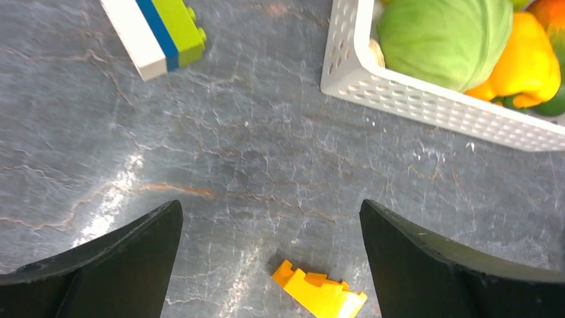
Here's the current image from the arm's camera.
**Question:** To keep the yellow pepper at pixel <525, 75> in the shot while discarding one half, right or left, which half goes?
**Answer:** Left.

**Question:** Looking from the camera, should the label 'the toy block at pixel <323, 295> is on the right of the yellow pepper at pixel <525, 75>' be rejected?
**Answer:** Yes.

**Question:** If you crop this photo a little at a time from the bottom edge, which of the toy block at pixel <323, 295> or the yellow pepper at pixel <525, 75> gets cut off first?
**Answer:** The toy block.

